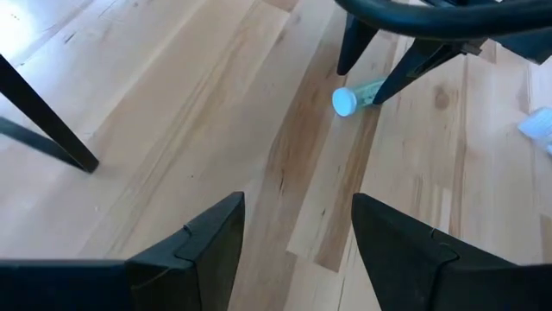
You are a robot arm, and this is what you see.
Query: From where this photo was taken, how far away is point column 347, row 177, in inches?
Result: Roughly 9.8 inches.
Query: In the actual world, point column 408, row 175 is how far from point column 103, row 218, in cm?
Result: Roughly 25.7 centimeters in a straight line.
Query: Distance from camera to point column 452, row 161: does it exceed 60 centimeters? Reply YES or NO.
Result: NO
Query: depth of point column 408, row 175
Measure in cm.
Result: Close to 26.2 centimeters.
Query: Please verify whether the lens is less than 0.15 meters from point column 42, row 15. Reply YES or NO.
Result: NO
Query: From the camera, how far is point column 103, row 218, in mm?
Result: Looks like 199 millimeters.
